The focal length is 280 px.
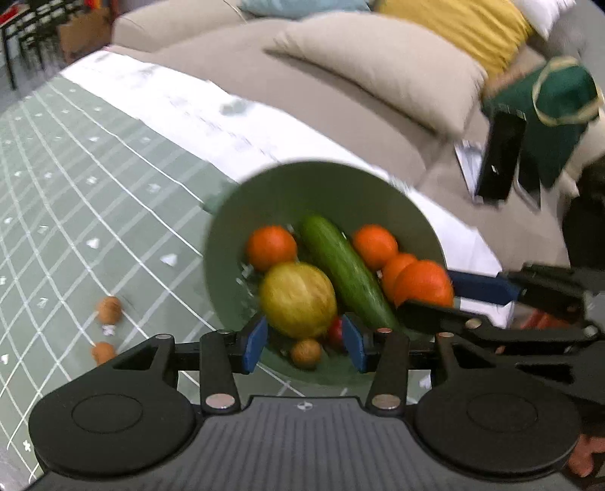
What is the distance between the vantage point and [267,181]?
0.24 m

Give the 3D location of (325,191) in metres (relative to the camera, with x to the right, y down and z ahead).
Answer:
(0.021, -0.060, 0.274)

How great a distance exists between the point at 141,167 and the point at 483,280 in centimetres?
39.2

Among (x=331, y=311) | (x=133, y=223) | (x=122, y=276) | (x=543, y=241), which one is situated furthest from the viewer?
(x=543, y=241)

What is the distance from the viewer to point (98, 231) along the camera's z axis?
0.871 feet

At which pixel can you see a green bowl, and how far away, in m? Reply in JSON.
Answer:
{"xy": [325, 181], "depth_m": 0.267}

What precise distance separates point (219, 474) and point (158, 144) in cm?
40.9

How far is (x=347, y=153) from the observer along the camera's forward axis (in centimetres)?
38.9

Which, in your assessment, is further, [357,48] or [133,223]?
[357,48]

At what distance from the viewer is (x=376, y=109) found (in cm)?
45.6

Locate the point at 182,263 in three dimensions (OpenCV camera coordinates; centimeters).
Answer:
(-12.3, 1.2, 26.7)

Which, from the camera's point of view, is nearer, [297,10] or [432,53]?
[432,53]

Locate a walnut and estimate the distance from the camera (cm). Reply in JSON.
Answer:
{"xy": [305, 353], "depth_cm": 21.5}

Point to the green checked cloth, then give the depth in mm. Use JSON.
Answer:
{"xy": [76, 189], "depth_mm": 286}

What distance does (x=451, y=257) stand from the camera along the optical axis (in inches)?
12.79

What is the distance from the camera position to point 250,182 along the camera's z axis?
23.1 cm

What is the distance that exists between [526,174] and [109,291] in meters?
0.73

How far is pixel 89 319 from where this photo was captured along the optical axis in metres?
0.22

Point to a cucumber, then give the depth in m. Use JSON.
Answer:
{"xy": [340, 268], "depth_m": 0.247}

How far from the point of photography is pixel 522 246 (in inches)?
14.46

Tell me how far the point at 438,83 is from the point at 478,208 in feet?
0.80

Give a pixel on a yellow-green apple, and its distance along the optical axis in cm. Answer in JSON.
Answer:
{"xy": [299, 300], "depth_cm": 20.7}
